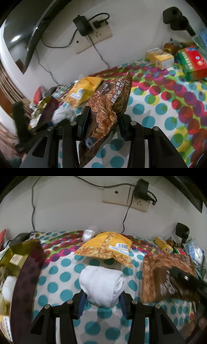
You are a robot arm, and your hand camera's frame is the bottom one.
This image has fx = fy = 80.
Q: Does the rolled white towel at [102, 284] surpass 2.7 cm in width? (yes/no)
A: yes
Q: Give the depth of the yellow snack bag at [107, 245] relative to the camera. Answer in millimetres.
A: 153 mm
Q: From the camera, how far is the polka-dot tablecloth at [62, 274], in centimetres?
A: 14.6 cm
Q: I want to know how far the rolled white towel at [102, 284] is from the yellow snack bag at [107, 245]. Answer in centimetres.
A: 8.9 cm
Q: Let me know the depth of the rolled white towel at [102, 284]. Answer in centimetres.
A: 8.8 cm
